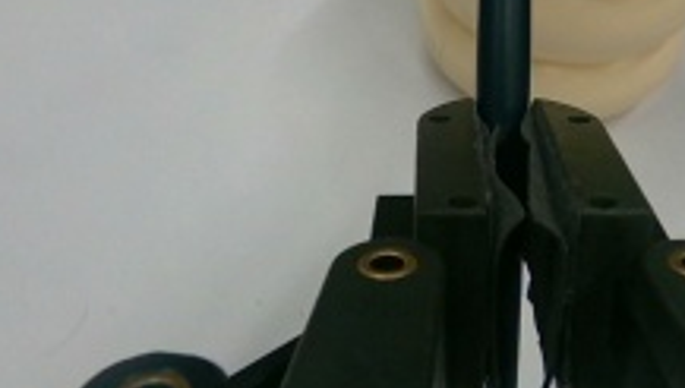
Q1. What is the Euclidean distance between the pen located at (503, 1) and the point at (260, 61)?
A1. 184 mm

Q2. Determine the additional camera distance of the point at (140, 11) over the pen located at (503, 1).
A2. 194 mm

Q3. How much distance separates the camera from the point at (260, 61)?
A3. 280 mm

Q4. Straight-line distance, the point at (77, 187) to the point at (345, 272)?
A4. 200 mm

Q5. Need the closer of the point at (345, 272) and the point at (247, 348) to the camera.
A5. The point at (345, 272)

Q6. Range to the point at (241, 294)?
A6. 226 mm

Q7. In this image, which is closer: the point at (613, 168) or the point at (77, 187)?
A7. The point at (613, 168)

